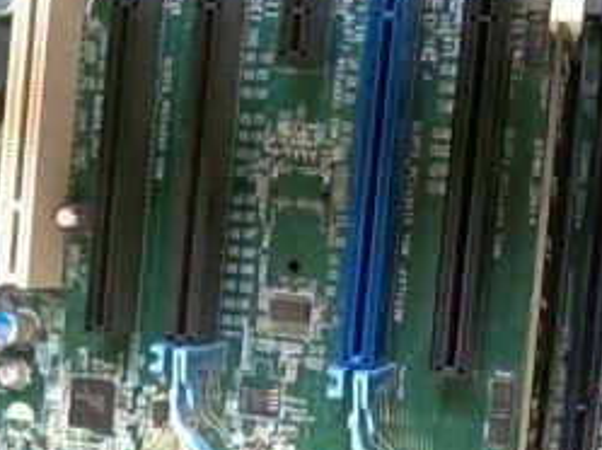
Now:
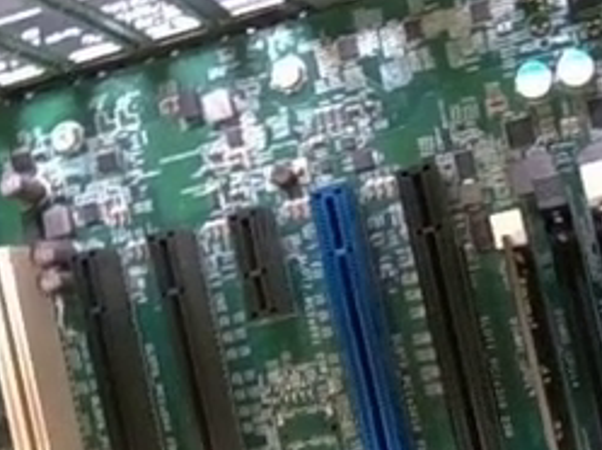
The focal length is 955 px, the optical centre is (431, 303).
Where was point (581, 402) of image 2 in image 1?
[577, 244]
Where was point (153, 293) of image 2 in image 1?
[189, 6]
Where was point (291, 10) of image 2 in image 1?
out of view
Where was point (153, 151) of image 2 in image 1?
out of view
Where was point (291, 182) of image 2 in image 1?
out of view
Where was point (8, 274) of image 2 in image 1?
out of view
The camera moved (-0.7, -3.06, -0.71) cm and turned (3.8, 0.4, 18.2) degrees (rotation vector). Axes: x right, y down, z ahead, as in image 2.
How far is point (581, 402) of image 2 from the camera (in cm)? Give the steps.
Same point in image 1: (577, 244)
Lens distortion: small
With the camera's turn undone = (577, 244) rotated by (-3.8, -0.4, -18.2) degrees = (554, 265)
Disparity in y = 265 - 402 = -137 px
Pixels from centre = 265 - 303 = -38 px
Depth = (focal length · move down - pixels from centre · move ahead) / disparity = (955 · (-3.06) - (-38) · (-0.71)) / (-137) = (-2922.3 - 26.98) / (-137) = -2949.28 / (-137) = 21.5 cm
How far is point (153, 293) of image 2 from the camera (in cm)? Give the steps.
Same point in image 1: (189, 6)
Lens distortion: small
With the camera's turn undone = (189, 6) rotated by (-3.8, -0.4, -18.2) degrees = (116, 162)
Disparity in y = 162 - 293 = -131 px
Pixels from centre = 162 - 303 = -141 px
Depth = (focal length · move down - pixels from centre · move ahead) / disparity = (955 · (-3.06) - (-141) · (-0.71)) / (-131) = (-2922.3 - 100.11) / (-131) = -3022.41 / (-131) = 23.1 cm
